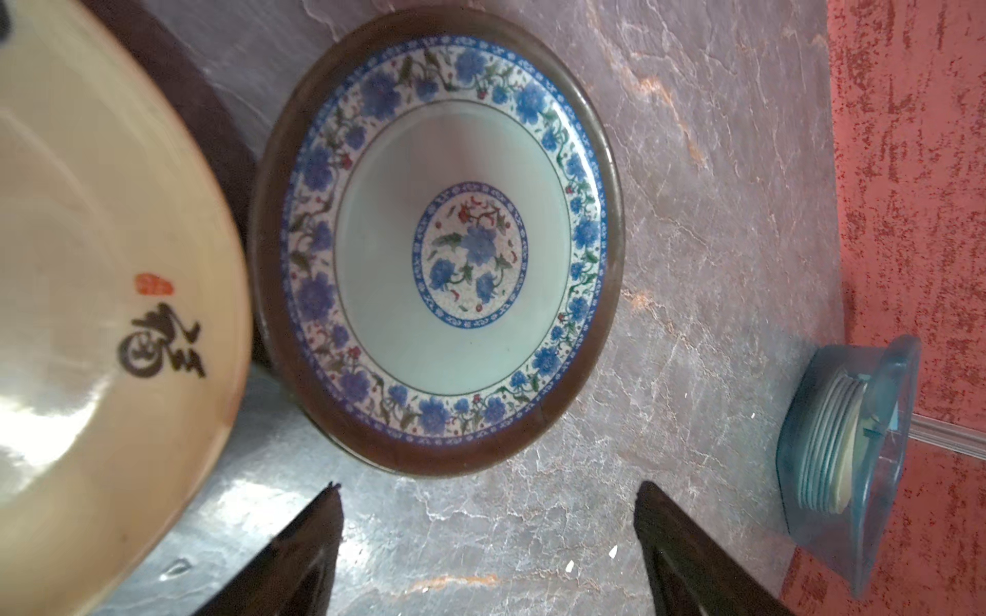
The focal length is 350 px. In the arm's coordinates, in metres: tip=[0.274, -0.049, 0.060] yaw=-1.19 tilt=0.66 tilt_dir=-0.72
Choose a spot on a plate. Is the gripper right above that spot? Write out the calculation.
Plate: pixel (436, 216)
Spot straight below the gripper: (419, 433)
Gap right in the picture ≈ 0.015 m
Gap up in the picture ≈ 0.075 m
Picture right, in the arm's axes = (cos(yaw), sin(yaw)) = (cos(-1.19), sin(-1.19)) = (0.372, -0.928)
Picture up, in the arm's axes = (-sin(yaw), cos(yaw)) = (0.928, 0.372)
Move = gap right × picture right + gap up × picture up = 0.015 × (0.372, -0.928) + 0.075 × (0.928, 0.372) = (0.075, 0.014) m
Target = tip + move = (0.274, -0.049) + (0.075, 0.014) = (0.349, -0.035) m
Distance to move = √(0.075² + 0.014²) = 0.076 m
Lined up (within 0.02 m)? 0.076 ≥ 0.02, so no
